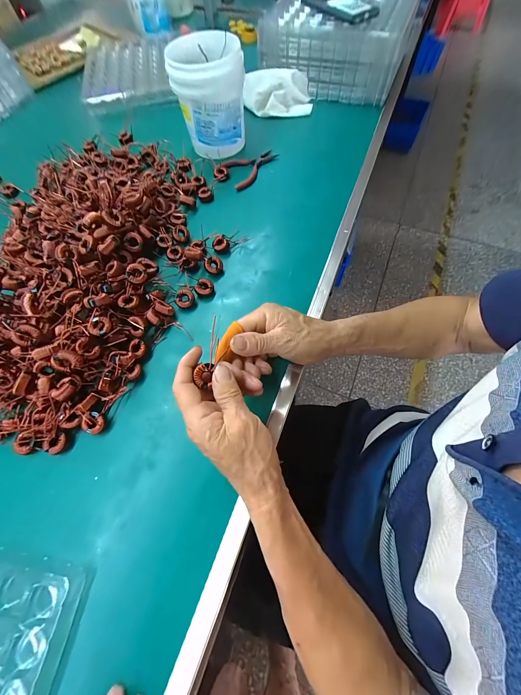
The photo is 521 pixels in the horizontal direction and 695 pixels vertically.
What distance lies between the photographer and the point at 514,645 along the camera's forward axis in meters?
0.129

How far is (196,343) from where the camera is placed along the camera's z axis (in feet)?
1.176

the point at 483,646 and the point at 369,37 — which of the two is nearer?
the point at 483,646

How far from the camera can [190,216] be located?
18.77 inches

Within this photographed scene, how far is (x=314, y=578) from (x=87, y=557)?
0.222m

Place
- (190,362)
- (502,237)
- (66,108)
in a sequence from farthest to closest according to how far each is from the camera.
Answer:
(502,237) > (66,108) > (190,362)

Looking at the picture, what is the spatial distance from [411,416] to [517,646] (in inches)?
11.86

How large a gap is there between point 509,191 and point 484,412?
1.960 meters

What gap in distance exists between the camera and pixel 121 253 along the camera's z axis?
1.240 ft

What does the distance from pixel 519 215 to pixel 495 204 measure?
12.9 cm

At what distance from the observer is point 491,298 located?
0.949 ft

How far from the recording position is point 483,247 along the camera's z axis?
1.287m

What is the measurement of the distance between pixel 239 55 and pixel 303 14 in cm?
23.1

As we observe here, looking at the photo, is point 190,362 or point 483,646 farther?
point 190,362

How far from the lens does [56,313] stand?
0.334 meters

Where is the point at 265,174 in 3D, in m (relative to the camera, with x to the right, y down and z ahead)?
(0.009, -0.328, 0.508)

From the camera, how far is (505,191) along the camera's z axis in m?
1.471

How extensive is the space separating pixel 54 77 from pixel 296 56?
62.7 centimetres

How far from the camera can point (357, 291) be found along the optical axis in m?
1.235

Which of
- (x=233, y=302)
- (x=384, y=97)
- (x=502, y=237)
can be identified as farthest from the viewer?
(x=502, y=237)

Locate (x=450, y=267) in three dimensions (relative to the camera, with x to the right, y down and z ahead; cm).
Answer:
(88.7, -37.2, 125.0)

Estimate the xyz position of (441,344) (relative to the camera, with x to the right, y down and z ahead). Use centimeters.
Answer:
(24.1, -0.4, 35.8)
